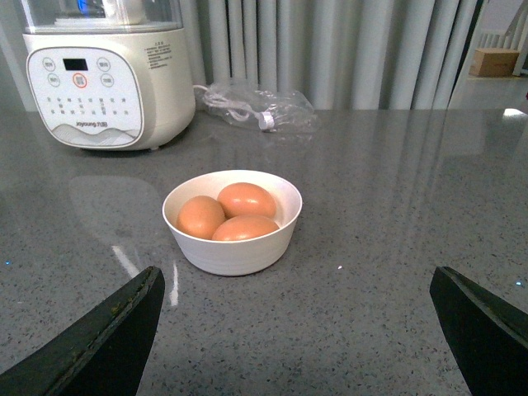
How far does the white bowl at <237, 257> sit from the egg at <242, 227>?
around 2.4 cm
What is the true length of the egg at <242, 227>, not its size in pixels?
around 4.8 cm
The white bowl is how far from the camera?
around 24.5 cm
